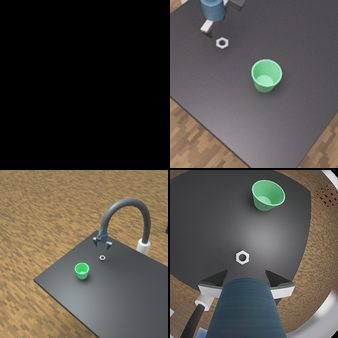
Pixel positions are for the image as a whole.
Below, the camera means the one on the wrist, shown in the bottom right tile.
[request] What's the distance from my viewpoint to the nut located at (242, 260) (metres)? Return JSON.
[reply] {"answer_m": 0.231}
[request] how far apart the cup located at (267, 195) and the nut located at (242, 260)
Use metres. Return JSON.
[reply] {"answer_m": 0.241}
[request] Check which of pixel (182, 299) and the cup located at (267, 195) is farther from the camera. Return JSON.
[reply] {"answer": "pixel (182, 299)"}
